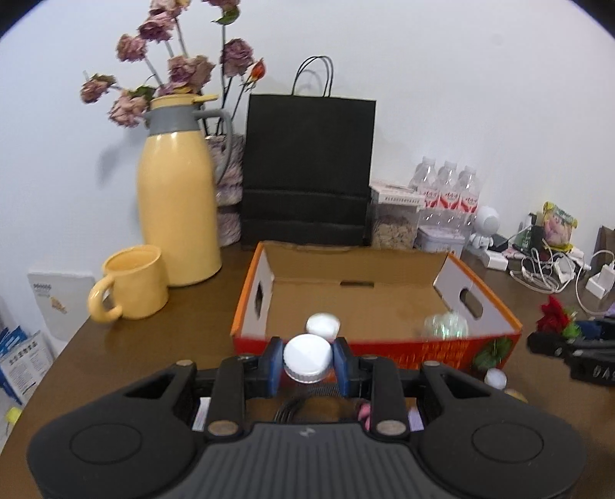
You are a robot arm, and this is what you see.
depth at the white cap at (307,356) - 14.2 centimeters
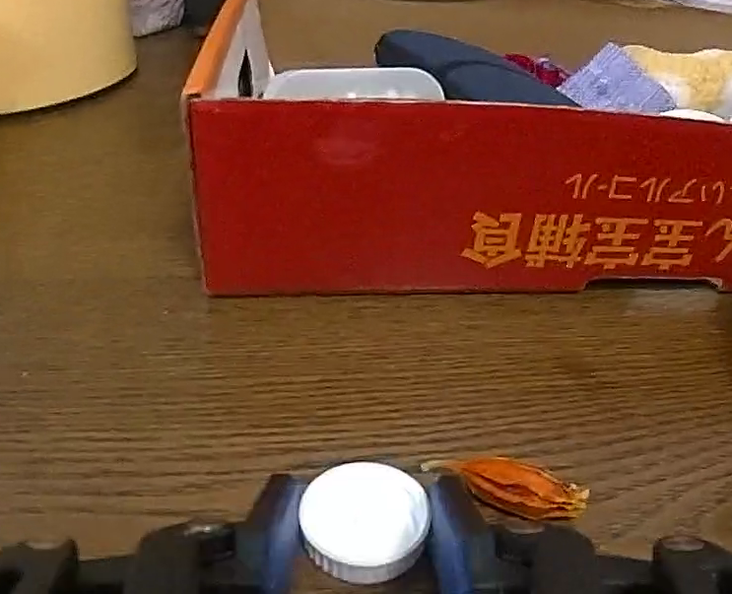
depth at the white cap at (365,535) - 12.5 centimeters
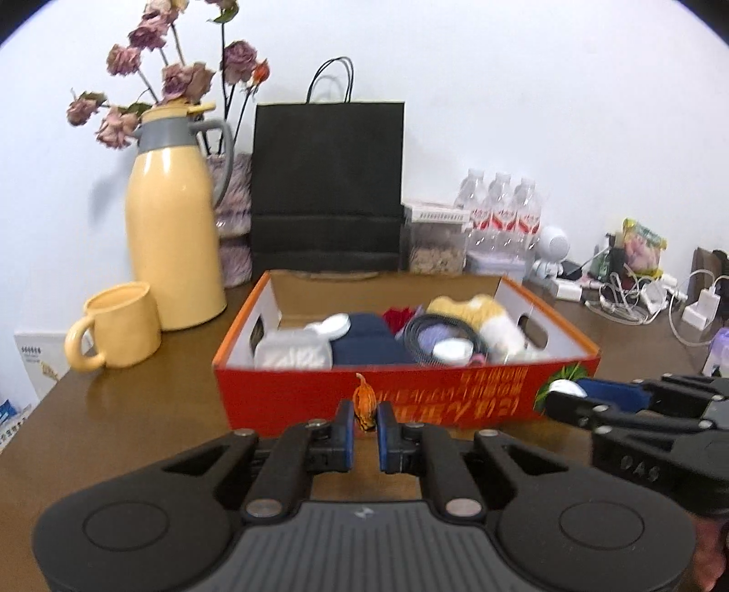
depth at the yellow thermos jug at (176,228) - 37.2 centimeters
